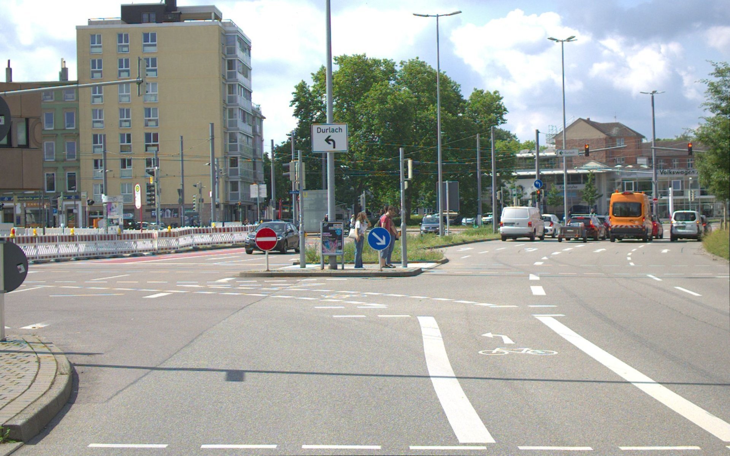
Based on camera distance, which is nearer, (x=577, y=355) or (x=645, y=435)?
(x=645, y=435)

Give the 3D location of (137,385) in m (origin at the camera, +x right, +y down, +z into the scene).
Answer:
(-2.08, 1.49, 12.01)

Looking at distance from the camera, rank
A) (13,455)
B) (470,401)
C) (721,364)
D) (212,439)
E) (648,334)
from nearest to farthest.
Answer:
(13,455) < (212,439) < (470,401) < (721,364) < (648,334)

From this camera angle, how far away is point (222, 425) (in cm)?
979

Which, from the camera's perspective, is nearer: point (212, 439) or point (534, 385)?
point (212, 439)

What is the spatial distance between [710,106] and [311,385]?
36.6 metres

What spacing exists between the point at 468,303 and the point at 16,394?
1353cm

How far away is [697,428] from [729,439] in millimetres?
474

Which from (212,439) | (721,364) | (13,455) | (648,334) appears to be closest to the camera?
(13,455)

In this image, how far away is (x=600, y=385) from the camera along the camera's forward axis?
1224 centimetres

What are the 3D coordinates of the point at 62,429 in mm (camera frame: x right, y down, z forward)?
(-2183, 1489, 9462)

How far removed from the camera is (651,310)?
855 inches

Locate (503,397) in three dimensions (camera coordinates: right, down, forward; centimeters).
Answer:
(122, 150, 1127)

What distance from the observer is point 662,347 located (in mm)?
15662

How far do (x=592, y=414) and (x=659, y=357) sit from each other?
4342 millimetres

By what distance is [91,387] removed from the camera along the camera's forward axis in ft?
38.9

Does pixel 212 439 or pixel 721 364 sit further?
pixel 721 364

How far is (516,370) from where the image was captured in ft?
43.8

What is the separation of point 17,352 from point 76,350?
1.50 metres

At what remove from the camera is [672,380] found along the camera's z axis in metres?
12.6

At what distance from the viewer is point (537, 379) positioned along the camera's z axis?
1258 cm

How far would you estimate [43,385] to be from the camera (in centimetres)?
1106

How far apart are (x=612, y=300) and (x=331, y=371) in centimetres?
1199
